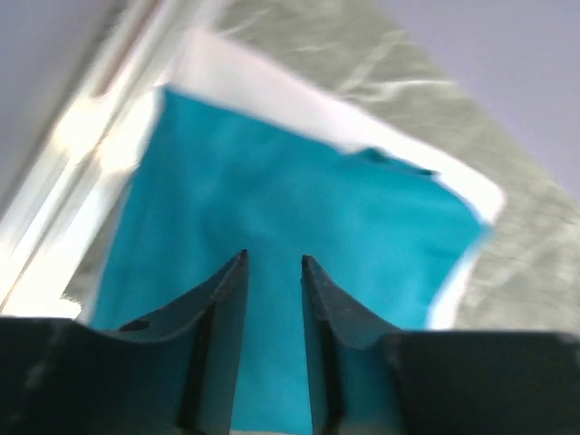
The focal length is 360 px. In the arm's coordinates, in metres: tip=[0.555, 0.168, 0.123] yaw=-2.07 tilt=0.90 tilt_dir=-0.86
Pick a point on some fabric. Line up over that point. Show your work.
Fabric: at (228, 183)
Where the gripper would land: (235, 244)
Gap right in the picture ≈ -0.003 m
Gap up in the picture ≈ 0.035 m
Picture right, in the arm's axes = (cos(yaw), sin(yaw)) = (cos(-2.07), sin(-2.07)) = (-0.479, -0.878)
Picture up, in the arm's axes = (-sin(yaw), cos(yaw)) = (0.878, -0.479)
Move = gap right × picture right + gap up × picture up = -0.003 × (-0.479, -0.878) + 0.035 × (0.878, -0.479) = (0.032, -0.014) m
Target = tip + move = (0.555, 0.168) + (0.032, -0.014) = (0.587, 0.154) m
Length of the move = √(0.032² + (-0.014)²) = 0.035 m
Lined up before the move (within 0.02 m)? 0.035 ≥ 0.02, so no
